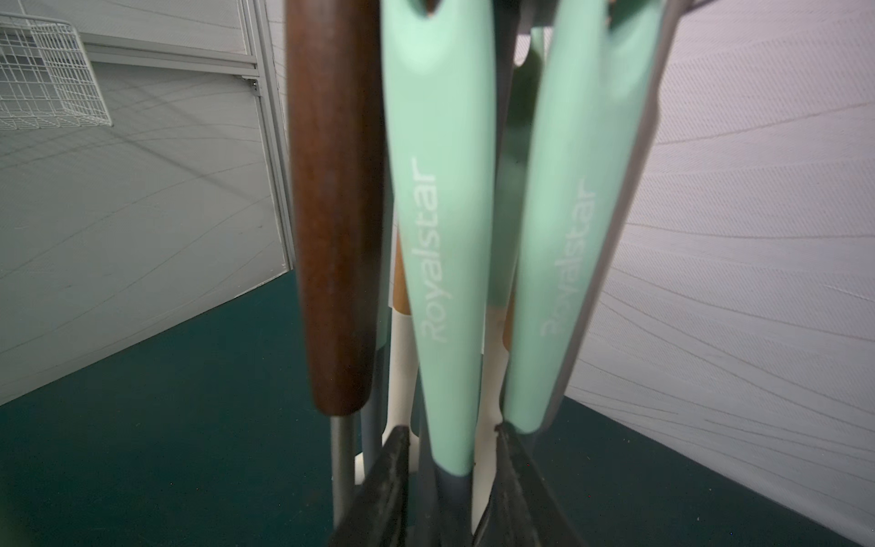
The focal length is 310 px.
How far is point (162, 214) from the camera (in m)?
0.51
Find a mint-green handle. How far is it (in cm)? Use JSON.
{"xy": [597, 73], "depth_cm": 5.4}
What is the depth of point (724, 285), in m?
0.35
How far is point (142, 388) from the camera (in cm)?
43.2
